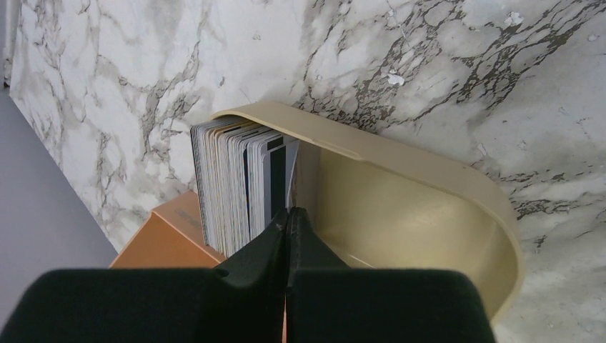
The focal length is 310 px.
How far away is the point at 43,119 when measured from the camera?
0.410 m

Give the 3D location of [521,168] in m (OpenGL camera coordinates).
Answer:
(0.106, 0.003, -0.151)

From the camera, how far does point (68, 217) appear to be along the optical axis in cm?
46.1

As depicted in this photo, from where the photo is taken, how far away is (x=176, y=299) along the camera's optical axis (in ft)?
0.104

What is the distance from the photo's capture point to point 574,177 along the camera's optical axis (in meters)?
0.141

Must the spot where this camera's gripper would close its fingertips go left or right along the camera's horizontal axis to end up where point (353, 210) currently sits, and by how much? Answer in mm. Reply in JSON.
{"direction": "right", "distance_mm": 39}

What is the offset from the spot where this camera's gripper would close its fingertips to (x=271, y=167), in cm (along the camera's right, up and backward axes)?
(-1.1, 2.3, -1.2)

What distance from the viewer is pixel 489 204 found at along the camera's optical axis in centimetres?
13.1

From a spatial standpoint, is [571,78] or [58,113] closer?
[571,78]

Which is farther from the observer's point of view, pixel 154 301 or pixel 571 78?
pixel 571 78

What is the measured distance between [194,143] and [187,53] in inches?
3.86

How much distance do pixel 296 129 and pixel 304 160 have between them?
28 millimetres

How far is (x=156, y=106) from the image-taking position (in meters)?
0.276

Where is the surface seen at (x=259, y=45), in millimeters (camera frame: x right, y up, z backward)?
(-30, 84, -200)

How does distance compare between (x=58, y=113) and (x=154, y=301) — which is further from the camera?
(x=58, y=113)

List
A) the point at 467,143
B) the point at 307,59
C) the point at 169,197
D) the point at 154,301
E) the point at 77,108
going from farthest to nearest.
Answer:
the point at 77,108, the point at 169,197, the point at 307,59, the point at 467,143, the point at 154,301

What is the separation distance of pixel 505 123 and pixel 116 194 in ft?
1.343

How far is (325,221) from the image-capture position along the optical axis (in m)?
0.222

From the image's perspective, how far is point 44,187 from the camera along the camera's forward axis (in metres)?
0.454

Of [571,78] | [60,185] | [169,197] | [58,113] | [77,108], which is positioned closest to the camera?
[571,78]

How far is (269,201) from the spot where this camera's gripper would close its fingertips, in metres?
0.023

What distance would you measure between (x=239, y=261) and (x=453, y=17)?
0.466 feet

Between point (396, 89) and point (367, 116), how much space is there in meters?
0.022

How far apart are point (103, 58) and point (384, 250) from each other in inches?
12.02

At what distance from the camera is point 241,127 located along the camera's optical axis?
0.175 meters

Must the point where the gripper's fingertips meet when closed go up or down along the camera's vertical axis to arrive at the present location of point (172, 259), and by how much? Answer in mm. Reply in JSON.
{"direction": "down", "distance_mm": 58}

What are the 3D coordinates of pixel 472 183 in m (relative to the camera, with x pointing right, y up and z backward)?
(0.077, -0.004, -0.143)
